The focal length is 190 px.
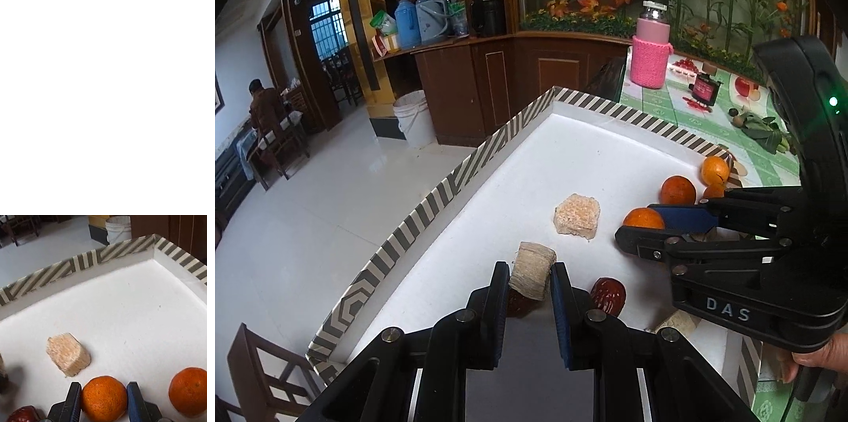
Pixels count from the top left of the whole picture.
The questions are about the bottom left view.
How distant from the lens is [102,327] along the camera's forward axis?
164 millimetres

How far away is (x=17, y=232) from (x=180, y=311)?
132.61 inches

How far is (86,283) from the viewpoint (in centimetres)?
20.3

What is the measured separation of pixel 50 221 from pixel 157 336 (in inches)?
150.96

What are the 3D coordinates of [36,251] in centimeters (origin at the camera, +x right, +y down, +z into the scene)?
(-89.1, -93.1, 228.9)

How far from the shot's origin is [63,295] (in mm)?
194

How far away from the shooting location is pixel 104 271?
8.21 inches

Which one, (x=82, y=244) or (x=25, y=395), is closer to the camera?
(x=25, y=395)

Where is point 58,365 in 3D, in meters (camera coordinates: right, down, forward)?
(-0.033, 0.034, 0.131)

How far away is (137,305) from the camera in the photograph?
179 millimetres

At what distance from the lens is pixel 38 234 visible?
2.794 m

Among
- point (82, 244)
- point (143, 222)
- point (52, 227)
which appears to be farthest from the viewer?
point (52, 227)

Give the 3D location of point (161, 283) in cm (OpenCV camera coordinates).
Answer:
(6.4, -4.0, 19.8)

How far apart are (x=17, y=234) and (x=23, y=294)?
330.0cm

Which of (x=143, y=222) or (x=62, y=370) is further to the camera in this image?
(x=143, y=222)

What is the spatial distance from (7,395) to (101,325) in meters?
0.102

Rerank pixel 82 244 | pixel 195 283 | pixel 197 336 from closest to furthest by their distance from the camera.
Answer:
pixel 197 336, pixel 195 283, pixel 82 244

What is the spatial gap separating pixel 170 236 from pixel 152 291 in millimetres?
1278

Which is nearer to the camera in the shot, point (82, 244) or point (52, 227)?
point (82, 244)

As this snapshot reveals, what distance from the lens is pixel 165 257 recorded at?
20.4 cm

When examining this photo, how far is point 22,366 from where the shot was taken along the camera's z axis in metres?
0.144

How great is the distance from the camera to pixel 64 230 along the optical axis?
2.718 meters

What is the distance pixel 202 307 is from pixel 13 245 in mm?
3244
